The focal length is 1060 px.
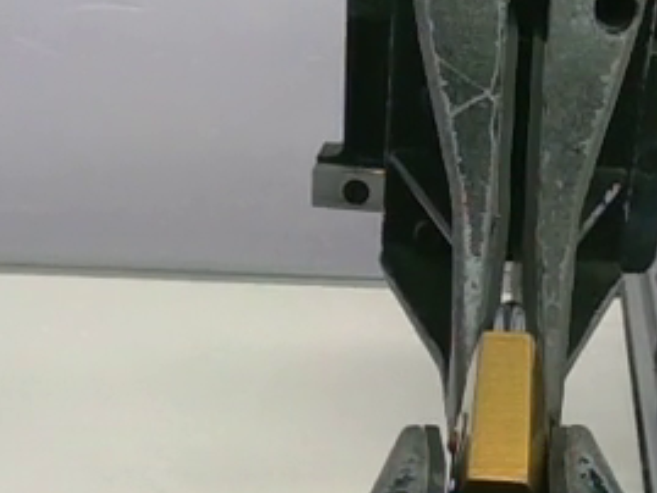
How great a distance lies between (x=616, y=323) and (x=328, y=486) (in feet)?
0.789

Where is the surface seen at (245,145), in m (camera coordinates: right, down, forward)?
(-0.057, -0.073, 0.802)

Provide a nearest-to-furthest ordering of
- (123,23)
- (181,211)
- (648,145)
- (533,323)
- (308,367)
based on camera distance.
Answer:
1. (533,323)
2. (648,145)
3. (308,367)
4. (123,23)
5. (181,211)

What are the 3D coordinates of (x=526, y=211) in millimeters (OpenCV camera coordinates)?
(33, -6, 174)

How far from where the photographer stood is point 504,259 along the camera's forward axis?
0.170m

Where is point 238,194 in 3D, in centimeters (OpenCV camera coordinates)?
(-6.4, -3.8, 82.4)

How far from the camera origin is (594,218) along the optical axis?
20.7cm

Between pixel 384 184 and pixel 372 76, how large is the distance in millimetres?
22

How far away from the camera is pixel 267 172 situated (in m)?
0.810

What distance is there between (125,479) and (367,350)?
0.171 meters

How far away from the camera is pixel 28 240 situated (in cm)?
87.2

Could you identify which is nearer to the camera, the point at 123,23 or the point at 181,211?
the point at 123,23

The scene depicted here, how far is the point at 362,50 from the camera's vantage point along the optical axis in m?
0.223

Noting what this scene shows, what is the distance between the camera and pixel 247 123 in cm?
79.3

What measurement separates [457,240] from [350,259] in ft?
2.183

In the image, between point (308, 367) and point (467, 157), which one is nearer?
point (467, 157)

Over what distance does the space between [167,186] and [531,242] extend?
2.221ft

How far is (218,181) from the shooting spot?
0.821 metres

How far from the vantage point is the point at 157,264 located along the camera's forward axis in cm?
86.6

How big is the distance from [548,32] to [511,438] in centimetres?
8.6

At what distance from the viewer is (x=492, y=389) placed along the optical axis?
0.428 feet

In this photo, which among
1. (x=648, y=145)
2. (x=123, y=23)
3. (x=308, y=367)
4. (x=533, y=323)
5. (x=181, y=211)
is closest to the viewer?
(x=533, y=323)

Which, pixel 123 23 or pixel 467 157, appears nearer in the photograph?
pixel 467 157
